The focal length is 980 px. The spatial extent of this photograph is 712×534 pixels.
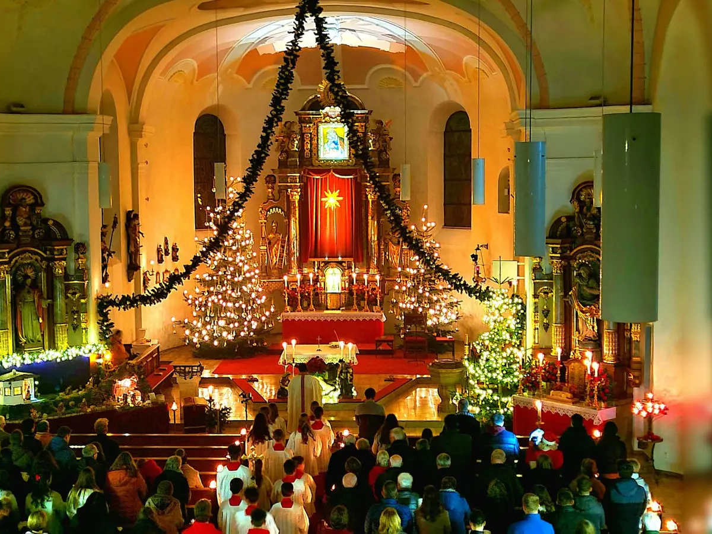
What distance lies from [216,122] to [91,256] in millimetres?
9513

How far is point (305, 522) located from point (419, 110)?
1814 cm

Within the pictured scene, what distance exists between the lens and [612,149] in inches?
132

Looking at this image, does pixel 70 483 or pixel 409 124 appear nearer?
pixel 70 483

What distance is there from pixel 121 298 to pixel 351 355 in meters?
4.61

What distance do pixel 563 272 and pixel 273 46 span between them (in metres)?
11.2

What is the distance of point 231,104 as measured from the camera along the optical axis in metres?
25.3

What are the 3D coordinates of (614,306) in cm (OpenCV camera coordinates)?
(81, 12, 311)

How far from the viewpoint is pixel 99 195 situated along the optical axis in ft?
51.0

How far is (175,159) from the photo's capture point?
2338 cm

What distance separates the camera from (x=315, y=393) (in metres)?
13.9

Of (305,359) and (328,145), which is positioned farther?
(328,145)

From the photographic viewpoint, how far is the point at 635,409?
12766mm

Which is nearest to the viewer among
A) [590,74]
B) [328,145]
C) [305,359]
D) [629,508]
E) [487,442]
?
[629,508]

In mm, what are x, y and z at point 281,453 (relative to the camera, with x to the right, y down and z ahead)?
(-798, 1993, 10497)

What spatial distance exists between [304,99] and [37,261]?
11254 millimetres

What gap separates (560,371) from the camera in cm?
1507

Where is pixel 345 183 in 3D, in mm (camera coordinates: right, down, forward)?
(-282, -2133, 25112)

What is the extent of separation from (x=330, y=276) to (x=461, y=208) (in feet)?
12.5

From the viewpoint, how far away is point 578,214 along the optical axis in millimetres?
15389

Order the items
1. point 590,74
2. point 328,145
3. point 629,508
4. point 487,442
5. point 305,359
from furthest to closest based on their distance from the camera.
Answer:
point 328,145 > point 305,359 > point 590,74 > point 487,442 > point 629,508

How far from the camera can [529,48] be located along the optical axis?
15.6 meters

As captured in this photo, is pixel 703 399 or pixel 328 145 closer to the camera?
pixel 703 399
